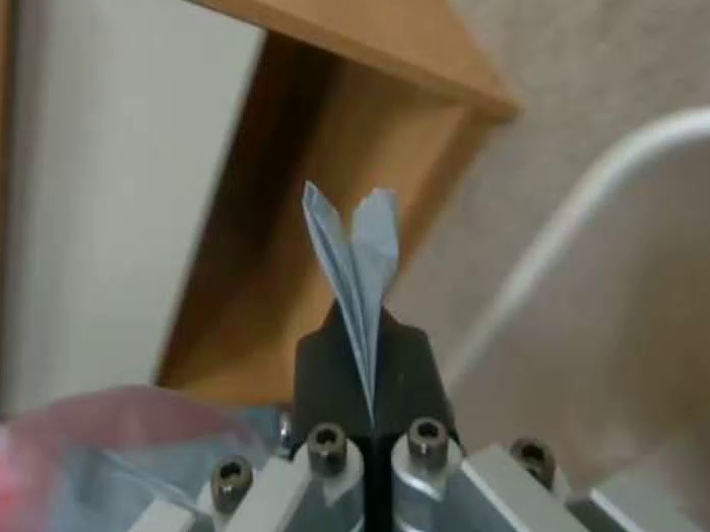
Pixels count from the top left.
Query: How far is pixel (21, 187) from where the picture was taken? (in millimetres) Roughly is fine. Tell me briefly.
Result: Seen from the camera, pixel (21, 187) lies at a depth of 344mm.
Query: How far is pixel (201, 136) from where the picture was taken? (in millimetres) Roughly is fine. Tell me briefly.
Result: Seen from the camera, pixel (201, 136) lies at a depth of 402mm.
Query: How far is pixel (700, 182) from where the picture was taken? (in millimetres) Roughly is fine. Tell me briefly.
Result: Seen from the camera, pixel (700, 182) lies at a depth of 411mm.
Query: How far is pixel (105, 74) from where the picture was taken? (in millimetres) Roughly is fine. Tell me briefly.
Result: Seen from the camera, pixel (105, 74) lies at a depth of 330mm.
